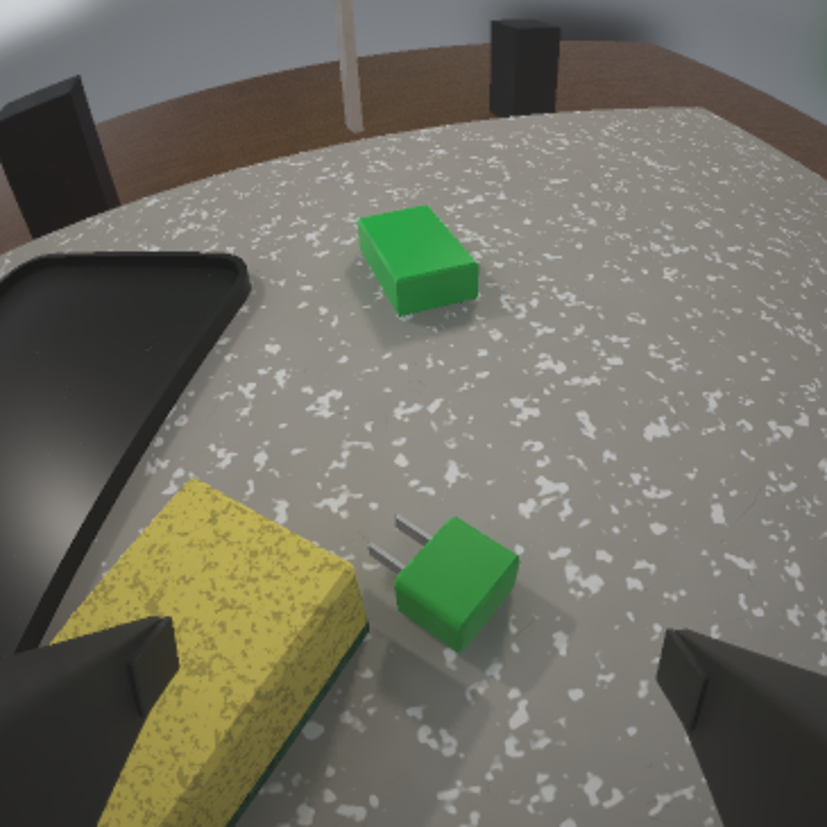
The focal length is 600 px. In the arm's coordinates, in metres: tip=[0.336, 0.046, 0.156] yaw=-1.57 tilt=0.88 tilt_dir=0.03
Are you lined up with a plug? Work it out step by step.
Plug: pixel (452, 581)
Where the gripper would land if lowered vertically: (425, 732)
Error right in the picture: about 0.007 m
Error up in the picture: about 0.038 m
Picture right, in the arm's axes = (cos(yaw), sin(yaw)) = (cos(-1.57), sin(-1.57)) = (0.001, -1.000)
Picture up, in the arm's axes = (-sin(yaw), cos(yaw)) = (1.000, 0.001)
Move = error right * picture right + error up * picture up = 0.007 * (0.001, -1.000) + 0.038 * (1.000, 0.001) = (0.038, -0.007) m
Goal = tip + move = (0.336, 0.046) + (0.038, -0.007) = (0.374, 0.039) m
Distance to move = sqrt(0.038^2 + (-0.007)^2) = 0.039 m
Lined up (within 0.02 m)? 0.039 >= 0.02, so no
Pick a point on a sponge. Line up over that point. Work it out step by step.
Sponge: pixel (236, 662)
Where the gripper would land if lowered vertically: (425, 732)
Error right in the picture: about -0.043 m
Error up in the picture: about 0.005 m
Picture right, in the arm's axes = (cos(yaw), sin(yaw)) = (cos(-1.57), sin(-1.57)) = (0.001, -1.000)
Picture up, in the arm's axes = (-sin(yaw), cos(yaw)) = (1.000, 0.001)
Move = error right * picture right + error up * picture up = -0.043 * (0.001, -1.000) + 0.005 * (1.000, 0.001) = (0.005, 0.043) m
Goal = tip + move = (0.336, 0.046) + (0.005, 0.043) = (0.341, 0.089) m
Distance to move = sqrt(0.005^2 + 0.043^2) = 0.043 m
Lined up to begin with (within 0.02 m)? 0.043 >= 0.02, so no
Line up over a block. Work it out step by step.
Block: pixel (418, 259)
Where the gripper would land if lowered vertically: (425, 732)
Error right in the picture: about -0.006 m
Error up in the picture: about 0.197 m
Picture right, in the arm's axes = (cos(yaw), sin(yaw)) = (cos(-1.57), sin(-1.57)) = (0.001, -1.000)
Picture up, in the arm's axes = (-sin(yaw), cos(yaw)) = (1.000, 0.001)
Move = error right * picture right + error up * picture up = -0.006 * (0.001, -1.000) + 0.197 * (1.000, 0.001) = (0.197, 0.006) m
Goal = tip + move = (0.336, 0.046) + (0.197, 0.006) = (0.533, 0.052) m
Distance to move = sqrt(0.197^2 + 0.006^2) = 0.197 m
Lined up to begin with (within 0.02 m)? 0.197 >= 0.02, so no
